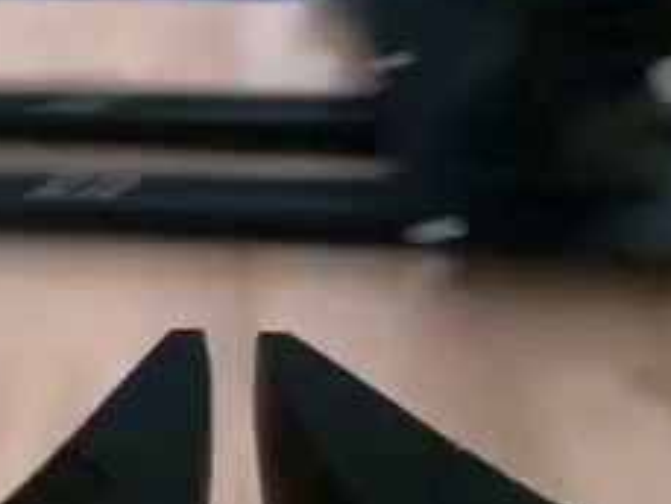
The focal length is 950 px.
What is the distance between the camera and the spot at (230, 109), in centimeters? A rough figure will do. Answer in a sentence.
In camera coordinates, the spot at (230, 109) has a depth of 38 centimeters.
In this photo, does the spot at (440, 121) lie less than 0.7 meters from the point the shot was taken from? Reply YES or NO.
YES
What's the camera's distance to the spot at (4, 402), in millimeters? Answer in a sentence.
From where the picture was taken, the spot at (4, 402) is about 288 millimeters away.
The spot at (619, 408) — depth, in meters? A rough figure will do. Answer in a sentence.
In camera coordinates, the spot at (619, 408) has a depth of 0.32 meters.
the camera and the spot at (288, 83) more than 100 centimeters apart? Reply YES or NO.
NO
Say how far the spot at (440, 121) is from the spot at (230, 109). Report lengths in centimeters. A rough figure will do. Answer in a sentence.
The straight-line distance between the spot at (440, 121) and the spot at (230, 109) is 8 centimeters.
